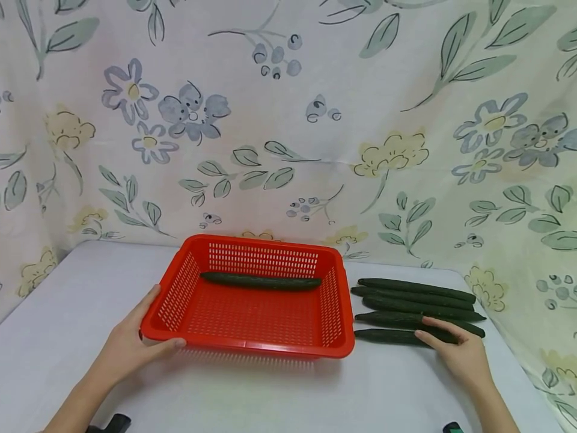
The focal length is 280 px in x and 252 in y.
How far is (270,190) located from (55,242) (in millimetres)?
536

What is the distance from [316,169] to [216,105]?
22.5cm

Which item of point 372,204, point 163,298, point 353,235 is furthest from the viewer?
point 353,235

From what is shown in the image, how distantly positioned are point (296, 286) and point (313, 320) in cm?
8.5

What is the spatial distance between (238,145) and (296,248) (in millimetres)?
280

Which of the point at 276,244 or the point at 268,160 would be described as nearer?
the point at 268,160

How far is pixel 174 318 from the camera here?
1.713 feet

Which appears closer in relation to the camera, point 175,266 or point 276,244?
point 175,266

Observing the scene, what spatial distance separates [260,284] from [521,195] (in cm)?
57.9

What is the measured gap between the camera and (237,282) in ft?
2.053

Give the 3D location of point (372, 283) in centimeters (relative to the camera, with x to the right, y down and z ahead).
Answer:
(19.7, 17.4, 66.7)

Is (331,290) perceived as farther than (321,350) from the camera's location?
Yes

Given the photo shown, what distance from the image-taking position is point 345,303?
51.6 centimetres

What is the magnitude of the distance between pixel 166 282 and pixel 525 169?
0.723m

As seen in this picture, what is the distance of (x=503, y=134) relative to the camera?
51.7cm

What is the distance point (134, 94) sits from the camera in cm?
46.1

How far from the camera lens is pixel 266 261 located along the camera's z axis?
65.6 cm

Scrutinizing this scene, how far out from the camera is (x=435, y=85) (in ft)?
1.484

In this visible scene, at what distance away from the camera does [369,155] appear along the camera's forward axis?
52.9 centimetres

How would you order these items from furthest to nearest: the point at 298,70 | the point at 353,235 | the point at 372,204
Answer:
the point at 353,235, the point at 372,204, the point at 298,70

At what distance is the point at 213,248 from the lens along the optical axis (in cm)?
64.1

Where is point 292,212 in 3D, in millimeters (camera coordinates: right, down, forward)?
(8, -9, 630)

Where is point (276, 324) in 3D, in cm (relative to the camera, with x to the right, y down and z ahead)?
(-2.4, 24.8, 57.9)
